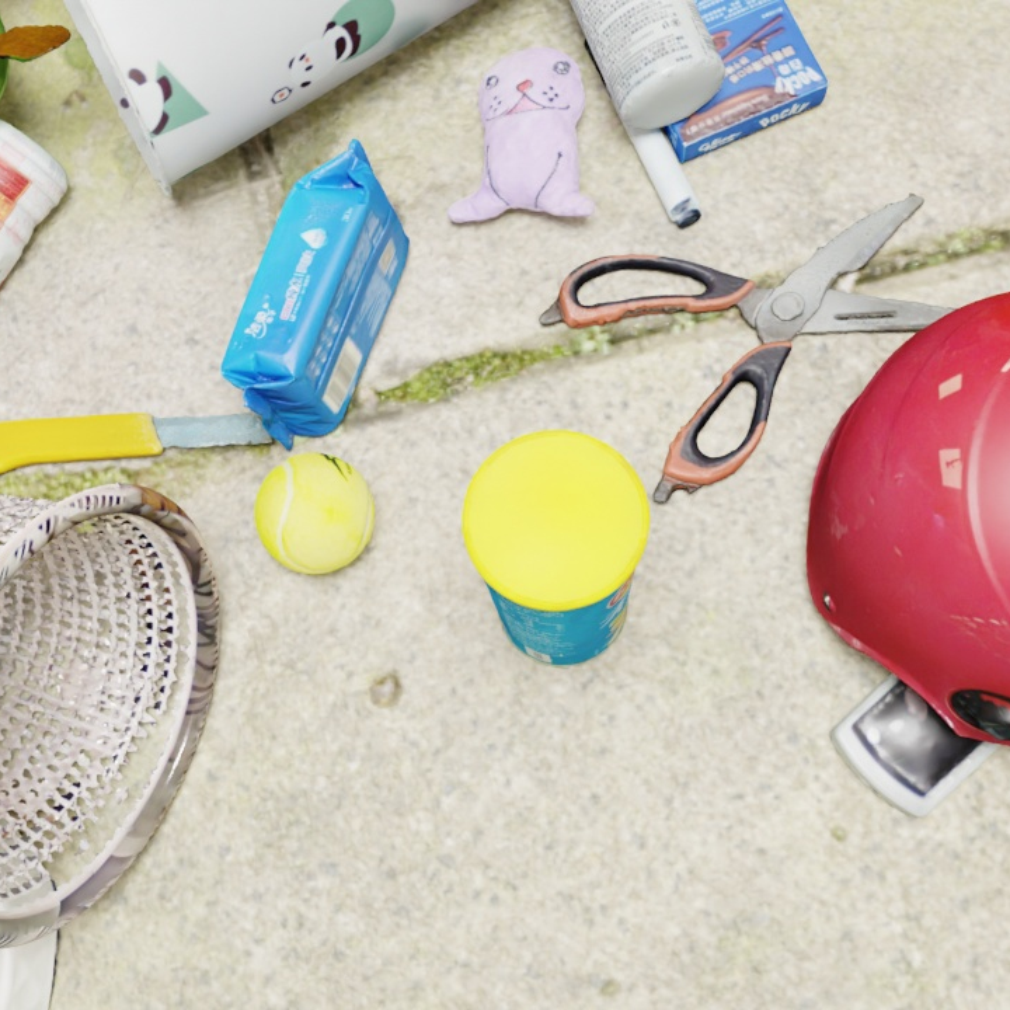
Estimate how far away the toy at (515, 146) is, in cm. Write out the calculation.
Opposite edges: (535, 47), (535, 212)
Physical size across the line of sight ≈ 9.4 cm
Apparent size = 212 - 47 = 165 px
Focal length ≈ 1290 px
Distance = focal length · physical size / apparent size = 1290 · 9.4 / 165 = 73.5 cm
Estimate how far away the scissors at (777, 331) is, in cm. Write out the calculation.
Opposite edges: (653, 499), (950, 309)
Physical size across the line of sight ≈ 19.1 cm
Apparent size = √((950 - 653)² + (499 - 309)²) = 353 px
Distance = focal length · physical size / apparent size = 1290 · 19.1 / 353 = 69.8 cm
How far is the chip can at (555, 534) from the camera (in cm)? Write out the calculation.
Opposite edges: (555, 430), (555, 664)
Physical size across the line of sight ≈ 10.7 cm
Apparent size = 664 - 430 = 234 px
Distance = focal length · physical size / apparent size = 1290 · 10.7 / 234 = 59.0 cm
